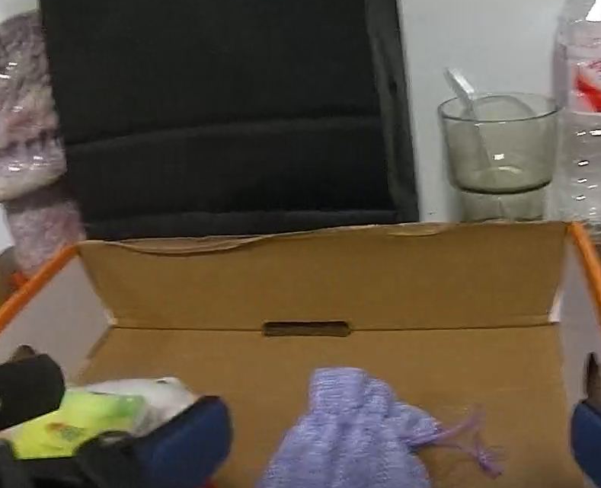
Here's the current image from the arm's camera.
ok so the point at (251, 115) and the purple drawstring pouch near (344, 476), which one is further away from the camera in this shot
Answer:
The point at (251, 115).
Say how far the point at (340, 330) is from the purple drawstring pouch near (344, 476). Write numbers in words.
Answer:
Thirteen centimetres.
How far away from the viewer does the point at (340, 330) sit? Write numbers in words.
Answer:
Thirty-five centimetres.
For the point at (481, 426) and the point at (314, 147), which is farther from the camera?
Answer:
The point at (314, 147).
